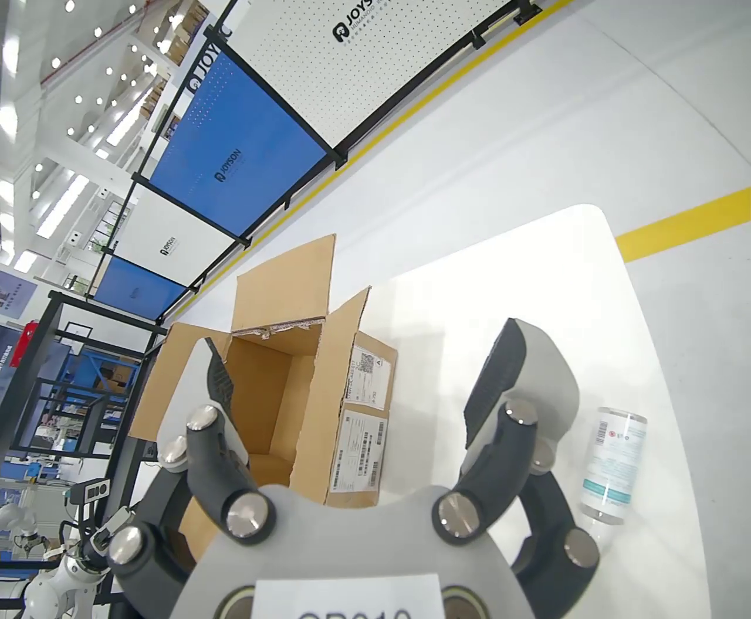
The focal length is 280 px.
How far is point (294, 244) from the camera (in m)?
2.358
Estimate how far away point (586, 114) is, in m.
1.060
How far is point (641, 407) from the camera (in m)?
0.250
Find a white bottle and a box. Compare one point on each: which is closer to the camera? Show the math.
White bottle: at (622, 432), depth: about 23.6 cm
Box: at (301, 364), depth: about 63.0 cm
Compare the depths: 23.6 < 63.0
Closer to the camera: white bottle
